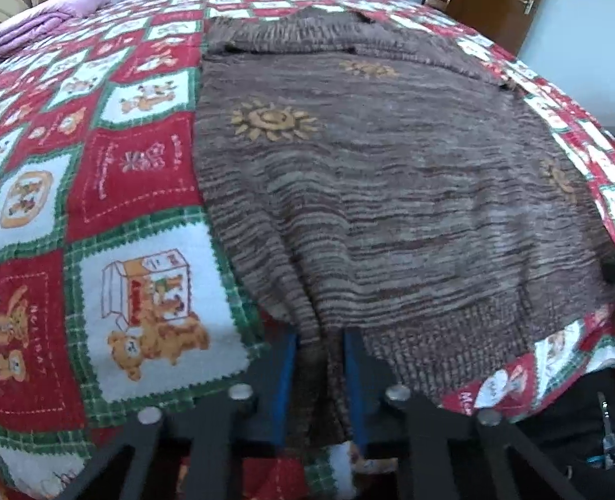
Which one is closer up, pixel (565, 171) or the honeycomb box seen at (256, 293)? Honeycomb box not visible
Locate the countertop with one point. No countertop in this image
